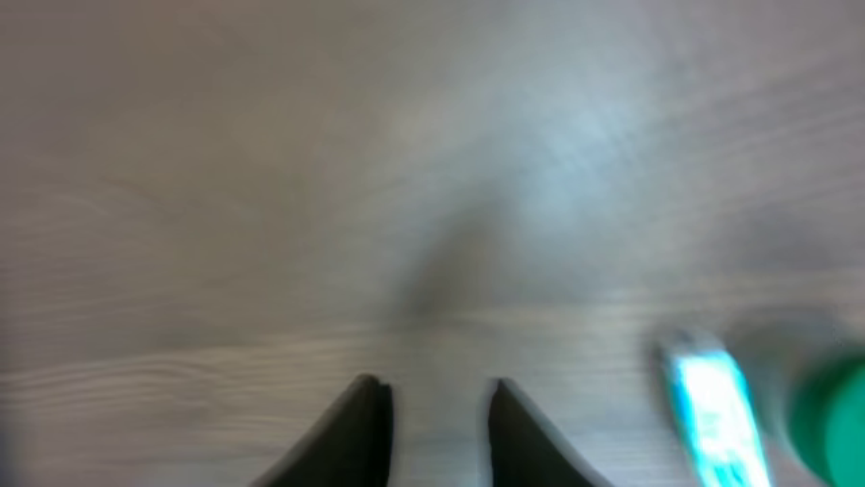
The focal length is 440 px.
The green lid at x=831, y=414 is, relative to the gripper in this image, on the right.
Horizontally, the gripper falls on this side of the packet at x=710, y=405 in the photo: left
